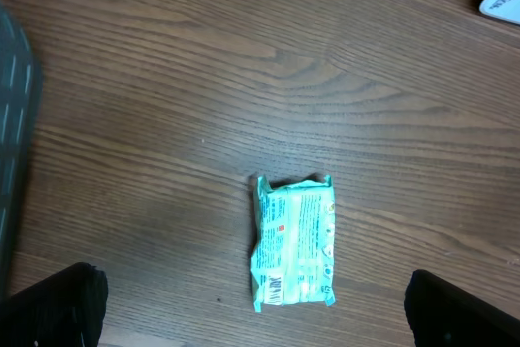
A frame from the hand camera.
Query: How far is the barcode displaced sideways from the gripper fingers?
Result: 2.0cm to the right
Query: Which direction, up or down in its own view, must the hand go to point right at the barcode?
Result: Down
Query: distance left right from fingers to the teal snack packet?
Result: 3.5cm to the right
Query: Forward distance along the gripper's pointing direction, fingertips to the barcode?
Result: 14.3cm
